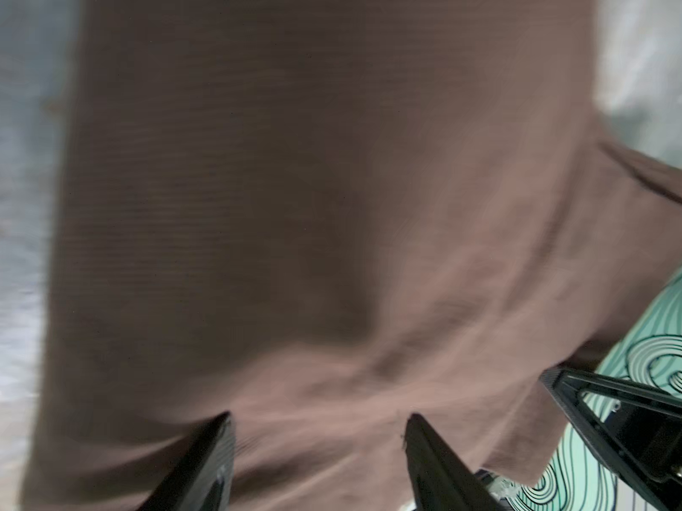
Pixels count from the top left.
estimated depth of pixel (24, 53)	2.2 inches
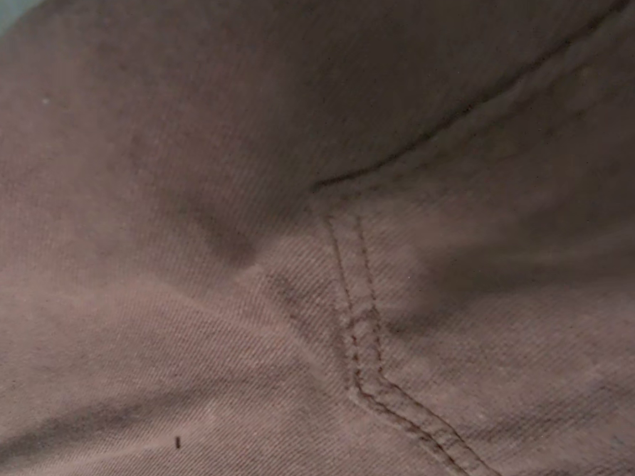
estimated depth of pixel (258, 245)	4.4 inches
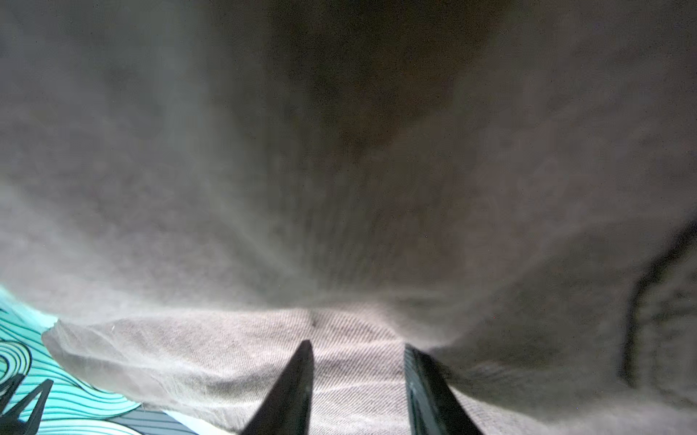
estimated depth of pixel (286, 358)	4.9 inches
